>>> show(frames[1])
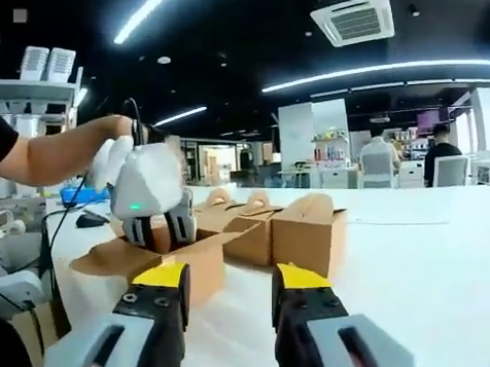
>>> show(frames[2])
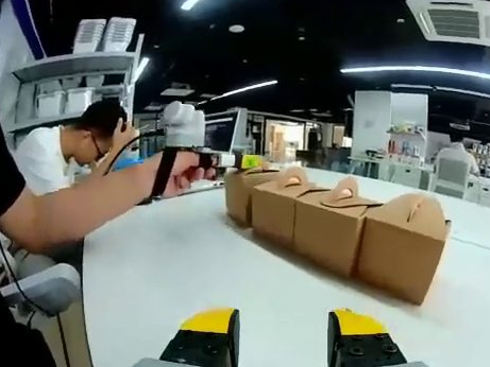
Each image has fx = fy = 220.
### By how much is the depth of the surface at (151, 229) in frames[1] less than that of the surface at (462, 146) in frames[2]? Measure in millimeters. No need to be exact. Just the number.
1362

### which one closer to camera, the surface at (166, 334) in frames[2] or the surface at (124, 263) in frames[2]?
surface at (166, 334) in frames[2]

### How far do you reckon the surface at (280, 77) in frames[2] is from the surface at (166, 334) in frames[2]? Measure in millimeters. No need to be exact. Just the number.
5116

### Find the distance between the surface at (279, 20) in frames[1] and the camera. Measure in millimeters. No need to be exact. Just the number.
2061

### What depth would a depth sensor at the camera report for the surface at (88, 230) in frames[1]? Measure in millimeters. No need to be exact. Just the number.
489

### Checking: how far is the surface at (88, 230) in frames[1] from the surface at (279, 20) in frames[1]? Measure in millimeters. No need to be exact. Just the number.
2770

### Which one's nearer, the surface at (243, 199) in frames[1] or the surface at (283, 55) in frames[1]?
surface at (243, 199) in frames[1]

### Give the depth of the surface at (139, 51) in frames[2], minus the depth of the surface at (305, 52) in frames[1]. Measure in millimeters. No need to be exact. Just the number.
-1086

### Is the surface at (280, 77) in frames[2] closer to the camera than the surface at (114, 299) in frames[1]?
no

